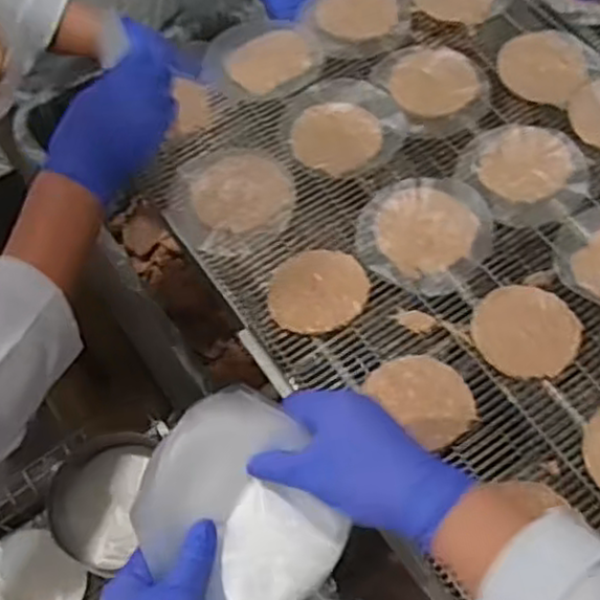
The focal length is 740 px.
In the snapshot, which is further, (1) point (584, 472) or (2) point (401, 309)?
(2) point (401, 309)

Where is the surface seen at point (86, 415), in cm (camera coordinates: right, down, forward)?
(-41.7, 22.6, 145.4)

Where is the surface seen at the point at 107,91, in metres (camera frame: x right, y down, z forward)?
(-0.161, -0.174, 0.642)

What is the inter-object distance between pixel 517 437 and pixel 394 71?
1.315ft

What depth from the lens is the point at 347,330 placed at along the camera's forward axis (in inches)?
24.91

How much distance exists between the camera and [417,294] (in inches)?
25.53

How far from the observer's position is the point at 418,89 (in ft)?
2.507

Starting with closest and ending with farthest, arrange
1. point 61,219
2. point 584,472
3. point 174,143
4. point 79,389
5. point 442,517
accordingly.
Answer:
point 442,517
point 584,472
point 61,219
point 174,143
point 79,389

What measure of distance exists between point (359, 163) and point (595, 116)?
238 millimetres

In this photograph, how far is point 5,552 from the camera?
2.745 ft

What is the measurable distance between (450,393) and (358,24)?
1.441ft

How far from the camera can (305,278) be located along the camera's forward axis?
65.7 centimetres

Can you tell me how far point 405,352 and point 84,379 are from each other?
0.969 metres

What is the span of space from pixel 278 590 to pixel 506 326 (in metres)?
0.308

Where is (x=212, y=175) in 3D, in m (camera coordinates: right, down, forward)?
(-0.084, -0.118, 0.722)

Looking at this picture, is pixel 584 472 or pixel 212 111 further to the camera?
pixel 212 111

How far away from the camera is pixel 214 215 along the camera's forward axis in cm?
70.0

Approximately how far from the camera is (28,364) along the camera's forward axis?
57.5 cm

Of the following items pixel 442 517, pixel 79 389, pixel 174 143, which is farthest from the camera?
pixel 79 389

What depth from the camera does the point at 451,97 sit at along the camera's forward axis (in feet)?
2.477

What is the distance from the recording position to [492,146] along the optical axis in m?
0.724

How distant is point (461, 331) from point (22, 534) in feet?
1.856

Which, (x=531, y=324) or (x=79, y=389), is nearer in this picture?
(x=531, y=324)
